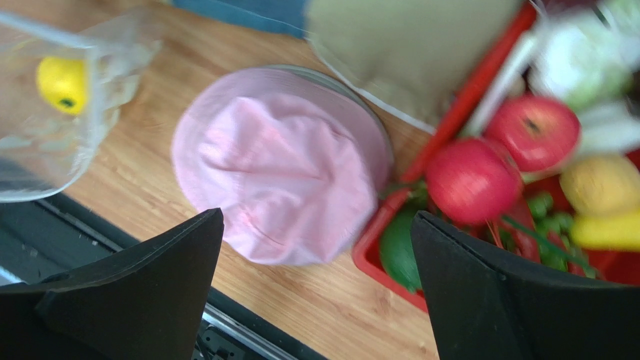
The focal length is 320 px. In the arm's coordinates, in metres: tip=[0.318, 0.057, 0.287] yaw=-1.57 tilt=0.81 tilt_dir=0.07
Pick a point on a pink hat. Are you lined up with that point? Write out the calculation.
Pink hat: at (283, 159)
Where the gripper would land if lowered vertically: (330, 183)
Gap right in the picture ~ -0.046 m
Gap up in the picture ~ 0.025 m
Picture right, in the arm's axes = (cos(yaw), sin(yaw)) = (cos(-1.57), sin(-1.57)) = (0.001, -1.000)
Picture up, in the arm's axes = (-sin(yaw), cos(yaw)) = (1.000, 0.001)
Move = gap right * picture right + gap up * picture up = -0.046 * (0.001, -1.000) + 0.025 * (1.000, 0.001) = (0.025, 0.046) m
Target = tip + move = (0.318, 0.057) + (0.025, 0.046) = (0.343, 0.103) m
Distance to move = sqrt(0.025**2 + 0.046**2) = 0.052 m
Lined up (within 0.02 m)? 0.052 >= 0.02, so no
